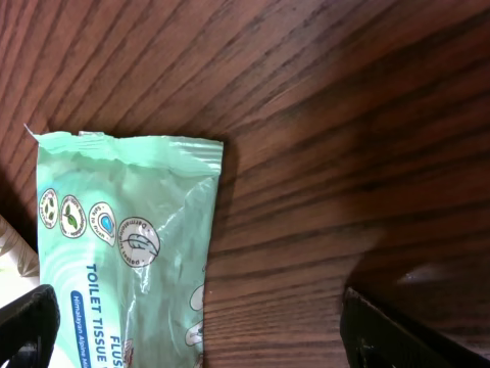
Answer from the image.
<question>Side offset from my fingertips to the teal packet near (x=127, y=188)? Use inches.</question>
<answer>Estimate: 0.8 in left.</answer>
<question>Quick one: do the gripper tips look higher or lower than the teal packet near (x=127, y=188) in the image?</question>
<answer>The gripper tips are lower in the image.</answer>
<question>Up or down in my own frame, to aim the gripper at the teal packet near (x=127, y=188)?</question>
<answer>Go up.</answer>
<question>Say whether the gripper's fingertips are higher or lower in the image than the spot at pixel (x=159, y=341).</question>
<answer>In the image, the gripper's fingertips appear higher than the spot at pixel (x=159, y=341).</answer>
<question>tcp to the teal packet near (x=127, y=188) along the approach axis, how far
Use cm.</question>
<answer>Roughly 1.7 cm ahead of the tips.</answer>
